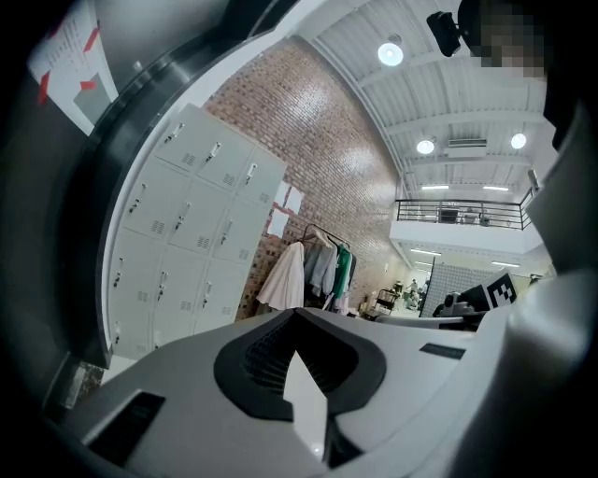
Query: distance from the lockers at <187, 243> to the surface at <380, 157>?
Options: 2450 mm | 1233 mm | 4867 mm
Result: 4867 mm
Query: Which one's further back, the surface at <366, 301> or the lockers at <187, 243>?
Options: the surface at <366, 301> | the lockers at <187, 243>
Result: the surface at <366, 301>
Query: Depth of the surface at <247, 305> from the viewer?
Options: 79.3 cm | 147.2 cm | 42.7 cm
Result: 147.2 cm
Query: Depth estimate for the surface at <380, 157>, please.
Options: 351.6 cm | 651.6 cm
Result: 351.6 cm
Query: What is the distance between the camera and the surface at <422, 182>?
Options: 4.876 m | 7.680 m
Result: 4.876 m
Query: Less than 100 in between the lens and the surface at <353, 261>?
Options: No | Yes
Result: Yes
